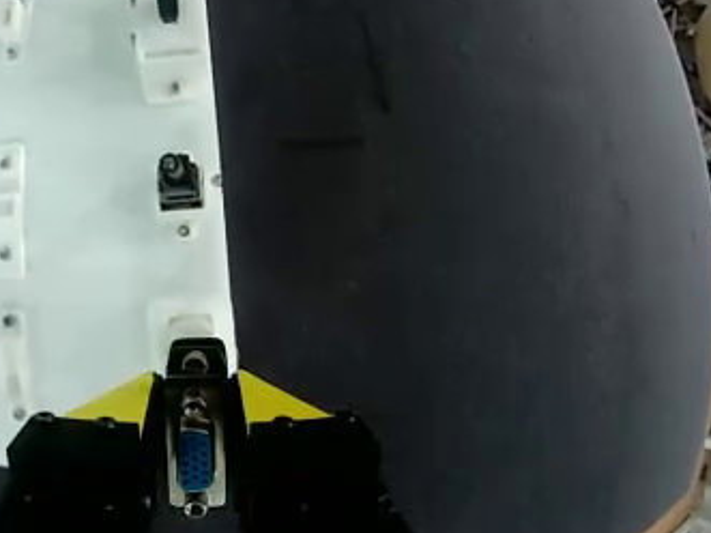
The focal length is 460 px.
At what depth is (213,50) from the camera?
0.188m

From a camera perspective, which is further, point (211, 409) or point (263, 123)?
point (263, 123)

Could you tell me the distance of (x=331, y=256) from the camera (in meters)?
0.205

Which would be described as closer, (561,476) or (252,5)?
(252,5)

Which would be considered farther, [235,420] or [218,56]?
[218,56]

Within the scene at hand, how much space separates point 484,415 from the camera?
9.27 inches

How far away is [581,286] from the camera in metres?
0.261

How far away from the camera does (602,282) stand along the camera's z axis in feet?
0.883

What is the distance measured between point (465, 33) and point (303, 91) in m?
0.111

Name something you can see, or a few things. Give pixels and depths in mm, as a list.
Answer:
- multi-pin plug (194, 465): 95 mm

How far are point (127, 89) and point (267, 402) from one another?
0.492 feet

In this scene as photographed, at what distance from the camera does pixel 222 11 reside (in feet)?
0.621

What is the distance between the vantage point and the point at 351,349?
20.8 centimetres

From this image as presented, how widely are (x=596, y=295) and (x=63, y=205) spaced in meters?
0.302

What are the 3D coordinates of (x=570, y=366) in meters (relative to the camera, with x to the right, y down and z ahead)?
(0.138, 0.063, 0.259)

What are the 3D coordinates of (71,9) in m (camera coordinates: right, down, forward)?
(-0.125, -0.121, 0.156)

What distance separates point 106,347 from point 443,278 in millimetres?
159

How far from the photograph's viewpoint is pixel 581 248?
26.2 centimetres
